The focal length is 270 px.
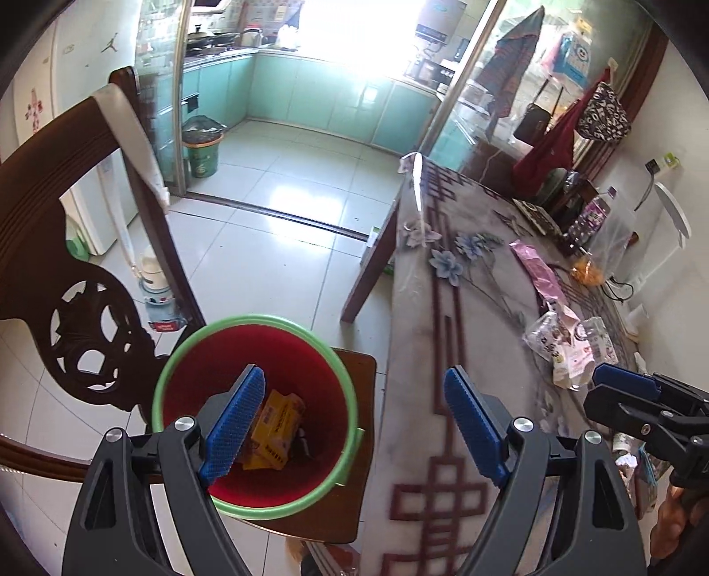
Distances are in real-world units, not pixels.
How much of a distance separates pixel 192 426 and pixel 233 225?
143.8 cm

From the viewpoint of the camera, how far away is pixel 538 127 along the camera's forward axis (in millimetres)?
759

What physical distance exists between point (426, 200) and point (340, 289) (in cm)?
82.7

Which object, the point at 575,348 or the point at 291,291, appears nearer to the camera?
the point at 575,348

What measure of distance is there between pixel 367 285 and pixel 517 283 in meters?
0.589

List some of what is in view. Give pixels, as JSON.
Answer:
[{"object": "red bin", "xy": [256, 417]}]

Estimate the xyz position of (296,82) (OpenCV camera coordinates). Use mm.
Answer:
(-528, -1948, 1840)

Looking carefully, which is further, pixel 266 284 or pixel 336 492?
pixel 266 284

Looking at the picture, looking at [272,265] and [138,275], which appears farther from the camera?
[272,265]

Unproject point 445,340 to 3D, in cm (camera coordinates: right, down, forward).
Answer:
(10.4, 4.8, 30.0)

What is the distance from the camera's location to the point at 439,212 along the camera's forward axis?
46.2cm

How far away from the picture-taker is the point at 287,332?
334 millimetres

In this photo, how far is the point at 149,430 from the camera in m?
0.330

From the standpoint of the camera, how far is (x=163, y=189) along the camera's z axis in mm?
280

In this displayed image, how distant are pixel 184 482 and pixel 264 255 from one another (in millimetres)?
1292

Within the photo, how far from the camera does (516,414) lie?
10.51 inches

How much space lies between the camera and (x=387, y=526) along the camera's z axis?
17.8 cm

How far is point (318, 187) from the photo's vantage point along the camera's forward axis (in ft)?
5.559
